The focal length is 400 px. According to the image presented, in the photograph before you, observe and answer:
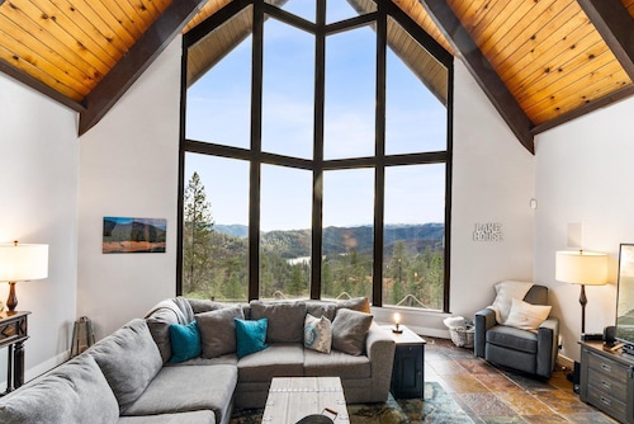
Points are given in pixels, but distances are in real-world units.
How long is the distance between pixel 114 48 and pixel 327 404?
14.0ft

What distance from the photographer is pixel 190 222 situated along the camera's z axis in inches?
210

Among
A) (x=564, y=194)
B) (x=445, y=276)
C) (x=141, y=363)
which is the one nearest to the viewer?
(x=141, y=363)

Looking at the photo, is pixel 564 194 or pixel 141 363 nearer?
pixel 141 363

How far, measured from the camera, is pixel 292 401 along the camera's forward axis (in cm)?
277

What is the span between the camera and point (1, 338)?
3268 millimetres

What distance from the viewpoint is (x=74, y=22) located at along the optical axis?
3789 millimetres

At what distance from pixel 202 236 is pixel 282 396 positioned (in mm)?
3007

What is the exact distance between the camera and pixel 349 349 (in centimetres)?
377

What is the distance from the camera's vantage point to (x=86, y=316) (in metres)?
4.82

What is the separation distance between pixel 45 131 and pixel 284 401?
12.0ft

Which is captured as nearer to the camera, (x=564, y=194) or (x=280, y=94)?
(x=564, y=194)

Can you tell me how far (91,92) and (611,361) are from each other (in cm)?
602

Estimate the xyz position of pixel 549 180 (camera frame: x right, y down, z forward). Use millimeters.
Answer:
(3054, -413, 5123)

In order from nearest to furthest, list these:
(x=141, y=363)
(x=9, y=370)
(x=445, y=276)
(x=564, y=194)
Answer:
(x=141, y=363) < (x=9, y=370) < (x=564, y=194) < (x=445, y=276)

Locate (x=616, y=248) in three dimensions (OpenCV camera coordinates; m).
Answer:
(3.05, 0.36, 3.99)

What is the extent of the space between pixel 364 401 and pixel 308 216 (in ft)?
10.2

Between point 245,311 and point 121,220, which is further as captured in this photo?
point 121,220

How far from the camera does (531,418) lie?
3.44 metres

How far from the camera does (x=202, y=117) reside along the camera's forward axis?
5.43 m

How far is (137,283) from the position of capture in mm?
5005

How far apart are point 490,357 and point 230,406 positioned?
10.1 feet

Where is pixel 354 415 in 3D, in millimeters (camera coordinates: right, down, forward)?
(316, 1711, 3426)
